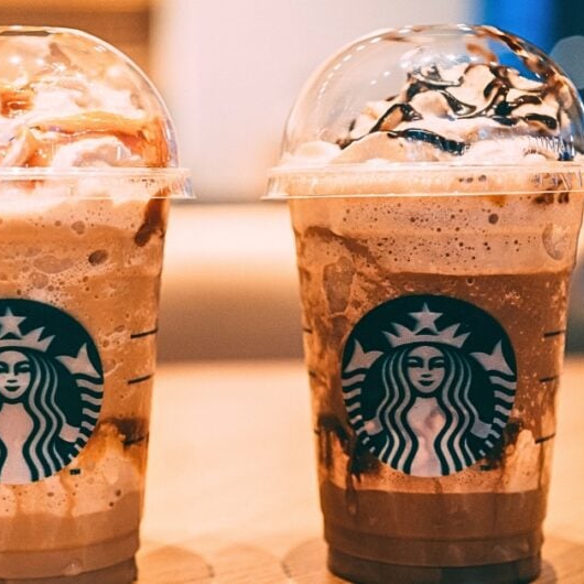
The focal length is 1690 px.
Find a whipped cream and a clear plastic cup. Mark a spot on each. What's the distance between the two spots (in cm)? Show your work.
Whipped cream: at (455, 121), depth ≈ 49.5 cm
Clear plastic cup: at (21, 295), depth ≈ 47.7 cm
Offset across the image ≈ 13.5 cm
Depth offset = 49.5 − 47.7 = 1.8 cm
Total distance = √(offset across the image² + depth offset²) = √(13.5² + 1.8²) = 13.6 cm
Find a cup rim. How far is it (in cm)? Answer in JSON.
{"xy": [44, 176], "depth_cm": 47.3}
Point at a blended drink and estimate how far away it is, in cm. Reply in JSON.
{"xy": [438, 300], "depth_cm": 48.5}
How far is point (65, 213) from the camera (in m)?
0.478
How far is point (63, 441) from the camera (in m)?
0.485
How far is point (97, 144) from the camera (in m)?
0.488
